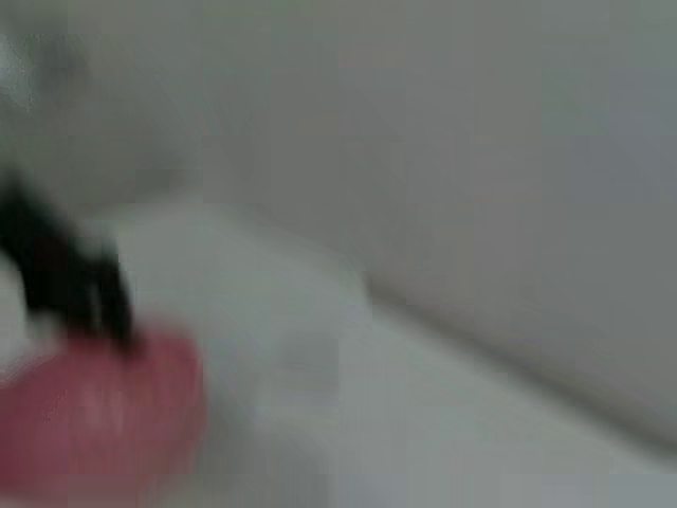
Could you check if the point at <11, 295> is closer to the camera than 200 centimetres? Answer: yes
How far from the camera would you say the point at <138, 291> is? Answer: 82.2 centimetres
